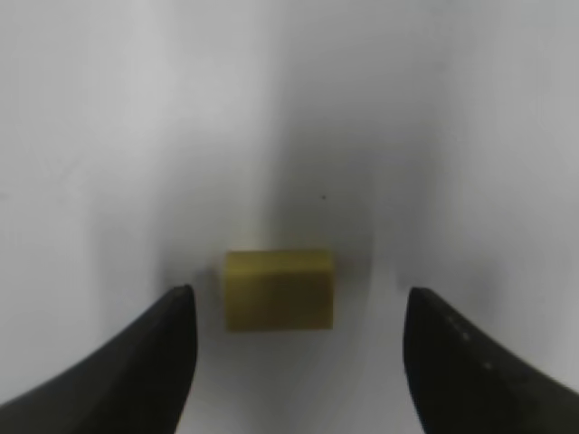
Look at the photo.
### Please work out how wide the eraser is. A rough figure will do.
3 centimeters.

### The eraser — depth? A rough figure will do.
13 centimeters.

